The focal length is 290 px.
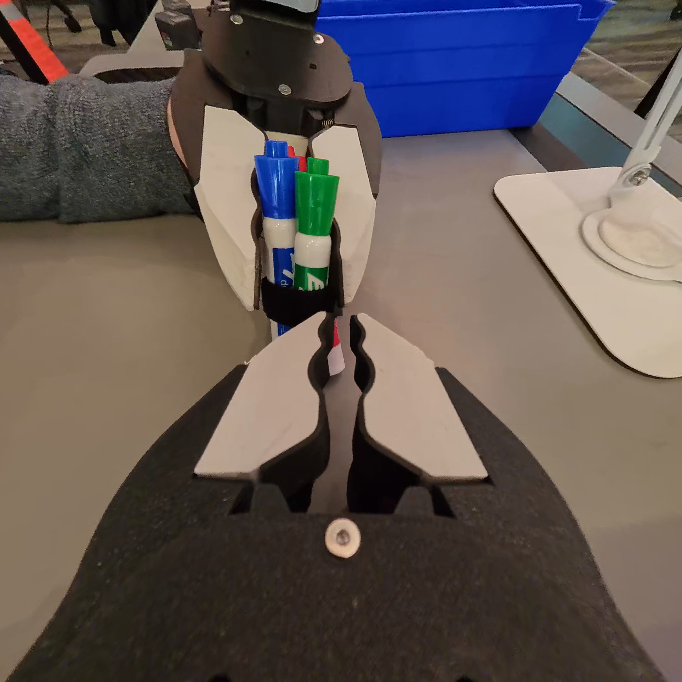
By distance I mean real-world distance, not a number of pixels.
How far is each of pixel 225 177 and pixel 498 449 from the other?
0.466 feet

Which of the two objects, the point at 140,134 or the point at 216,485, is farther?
the point at 140,134

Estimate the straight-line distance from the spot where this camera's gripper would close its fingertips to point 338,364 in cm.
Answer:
3.7

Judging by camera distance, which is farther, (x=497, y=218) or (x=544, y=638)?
(x=497, y=218)

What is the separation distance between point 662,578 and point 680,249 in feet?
0.788

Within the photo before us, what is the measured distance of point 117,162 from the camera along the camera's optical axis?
227 mm

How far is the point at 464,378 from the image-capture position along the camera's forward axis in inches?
7.34

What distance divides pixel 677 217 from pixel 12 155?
22.13 inches

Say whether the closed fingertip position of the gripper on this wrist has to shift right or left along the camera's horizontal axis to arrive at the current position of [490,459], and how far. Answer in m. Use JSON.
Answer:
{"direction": "right", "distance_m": 0.034}

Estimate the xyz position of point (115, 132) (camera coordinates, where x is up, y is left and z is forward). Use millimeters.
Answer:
(157, 170, 216)

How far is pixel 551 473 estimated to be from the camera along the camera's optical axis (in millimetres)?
157

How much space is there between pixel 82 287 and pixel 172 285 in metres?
0.071

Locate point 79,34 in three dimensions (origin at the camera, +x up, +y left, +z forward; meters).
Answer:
(2.950, 2.519, 2.756)

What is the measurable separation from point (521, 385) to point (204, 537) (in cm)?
19.4

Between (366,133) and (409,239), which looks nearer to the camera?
(366,133)

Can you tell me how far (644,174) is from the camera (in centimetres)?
25.6

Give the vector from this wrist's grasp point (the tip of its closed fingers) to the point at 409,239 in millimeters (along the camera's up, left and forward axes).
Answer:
(79, -60, 111)

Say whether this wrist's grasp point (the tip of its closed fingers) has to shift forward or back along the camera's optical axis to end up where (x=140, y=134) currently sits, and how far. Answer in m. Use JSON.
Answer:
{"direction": "forward", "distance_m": 0.076}

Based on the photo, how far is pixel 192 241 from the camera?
0.254 m

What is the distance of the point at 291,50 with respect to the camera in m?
0.145

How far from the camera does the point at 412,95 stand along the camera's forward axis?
0.308 metres

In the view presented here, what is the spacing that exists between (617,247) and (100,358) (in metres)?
0.398

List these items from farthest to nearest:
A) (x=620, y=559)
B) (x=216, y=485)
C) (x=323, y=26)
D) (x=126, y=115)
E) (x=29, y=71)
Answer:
(x=29, y=71), (x=323, y=26), (x=126, y=115), (x=620, y=559), (x=216, y=485)

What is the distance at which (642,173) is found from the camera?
10.12 inches

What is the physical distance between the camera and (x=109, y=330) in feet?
0.674

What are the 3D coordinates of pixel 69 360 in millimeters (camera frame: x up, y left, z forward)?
(-13, 183, 193)

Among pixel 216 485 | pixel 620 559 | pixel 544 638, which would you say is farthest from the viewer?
pixel 620 559
